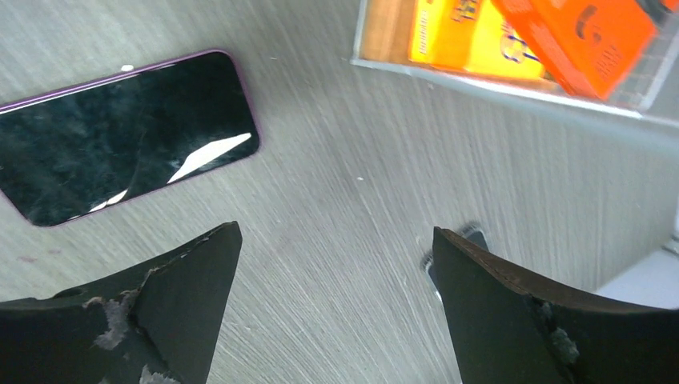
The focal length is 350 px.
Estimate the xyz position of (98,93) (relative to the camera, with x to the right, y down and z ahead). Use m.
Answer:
(-0.135, -0.056, 0.191)

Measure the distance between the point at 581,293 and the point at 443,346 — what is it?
0.39 metres

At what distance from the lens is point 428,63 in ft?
0.79

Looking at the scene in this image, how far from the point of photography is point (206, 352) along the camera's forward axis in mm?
116

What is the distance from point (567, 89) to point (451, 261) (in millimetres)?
189

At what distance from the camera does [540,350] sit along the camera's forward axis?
0.229 ft

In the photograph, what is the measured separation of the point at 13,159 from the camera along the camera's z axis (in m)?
0.19

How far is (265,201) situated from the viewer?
262 millimetres

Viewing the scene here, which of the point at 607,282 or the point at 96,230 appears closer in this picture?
the point at 96,230

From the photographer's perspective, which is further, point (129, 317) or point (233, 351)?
point (233, 351)

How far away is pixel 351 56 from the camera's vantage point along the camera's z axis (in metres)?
0.24

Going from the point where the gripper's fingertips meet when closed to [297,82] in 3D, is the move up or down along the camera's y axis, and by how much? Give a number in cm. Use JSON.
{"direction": "up", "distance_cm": 9.2}

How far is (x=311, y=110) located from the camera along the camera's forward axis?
245 mm

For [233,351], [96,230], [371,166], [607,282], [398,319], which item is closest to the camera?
[96,230]

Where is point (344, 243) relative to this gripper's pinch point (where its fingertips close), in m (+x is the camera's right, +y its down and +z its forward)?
(0.006, 0.027, 0.155)

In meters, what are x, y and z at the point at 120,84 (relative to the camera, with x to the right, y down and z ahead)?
(-0.125, -0.061, 0.194)

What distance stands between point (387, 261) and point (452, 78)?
19.3cm

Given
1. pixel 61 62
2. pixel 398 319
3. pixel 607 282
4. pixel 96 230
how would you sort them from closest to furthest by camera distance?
pixel 61 62
pixel 96 230
pixel 398 319
pixel 607 282

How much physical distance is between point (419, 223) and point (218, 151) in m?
0.19

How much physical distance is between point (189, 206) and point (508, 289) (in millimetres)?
217

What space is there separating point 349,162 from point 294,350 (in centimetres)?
19.7

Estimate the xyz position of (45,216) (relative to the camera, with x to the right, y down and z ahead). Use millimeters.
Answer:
(-178, 14, 205)

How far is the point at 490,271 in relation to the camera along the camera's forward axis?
0.09 m

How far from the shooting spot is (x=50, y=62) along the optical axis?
0.18 metres

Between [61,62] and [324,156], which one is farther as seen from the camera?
[324,156]

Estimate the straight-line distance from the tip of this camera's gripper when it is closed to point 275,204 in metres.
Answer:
0.13

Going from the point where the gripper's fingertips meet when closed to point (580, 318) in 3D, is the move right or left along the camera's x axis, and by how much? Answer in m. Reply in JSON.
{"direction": "right", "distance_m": 0.044}
